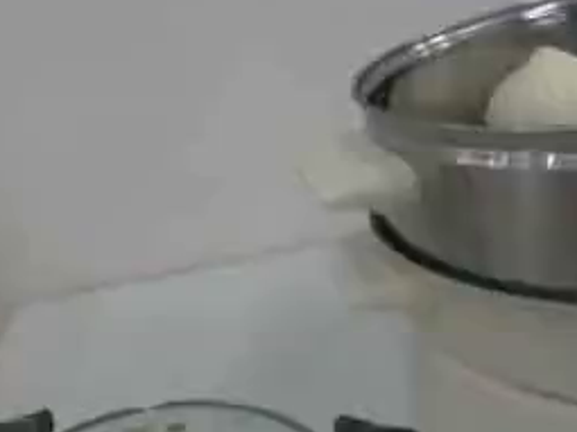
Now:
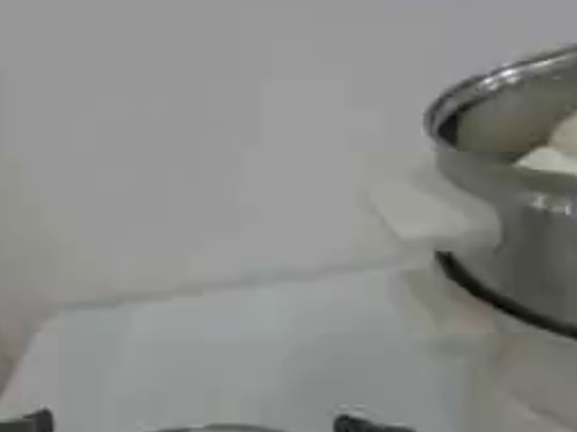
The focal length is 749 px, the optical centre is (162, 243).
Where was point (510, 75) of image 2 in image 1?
[441, 41]
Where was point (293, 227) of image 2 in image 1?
[257, 206]
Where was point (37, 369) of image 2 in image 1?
[10, 359]
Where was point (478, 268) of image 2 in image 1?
[407, 228]
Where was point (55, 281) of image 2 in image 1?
[27, 271]
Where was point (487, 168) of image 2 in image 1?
[410, 127]
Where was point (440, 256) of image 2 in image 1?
[375, 222]
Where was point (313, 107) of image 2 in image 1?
[270, 85]
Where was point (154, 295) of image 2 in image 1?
[125, 280]
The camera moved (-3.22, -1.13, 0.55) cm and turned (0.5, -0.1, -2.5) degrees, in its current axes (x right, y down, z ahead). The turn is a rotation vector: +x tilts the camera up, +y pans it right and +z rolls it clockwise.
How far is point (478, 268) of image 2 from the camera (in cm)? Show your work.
In image 1: (407, 228)
Lens distortion: small
Without the rotation = (407, 228) rotated by (-0.5, 0.1, 2.5) degrees = (409, 245)
Disparity in x = 409 − 478 = -69 px
Pixels from centre = 409 − 162 = 247 px
Depth = (focal length × move right − pixels from centre × move ahead) ÷ disparity = (749 × (-3.22) − 247 × 0.55) ÷ (-69) = (-2411.78 − 135.85) ÷ (-69) = -2547.63 ÷ (-69) = 36.9 cm
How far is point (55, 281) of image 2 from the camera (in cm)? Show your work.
In image 1: (27, 271)
Lens distortion: small
Without the rotation = (27, 271) rotated by (-0.5, 0.1, 2.5) degrees = (27, 272)
Disparity in x = 27 − 55 = -28 px
Pixels from centre = 27 − 162 = -135 px
Depth = (focal length × move right − pixels from centre × move ahead) ÷ disparity = (749 × (-3.22) − (-135) × 0.55) ÷ (-28) = (-2411.78 − (-74.25)) ÷ (-28) = -2337.53 ÷ (-28) = 83.5 cm
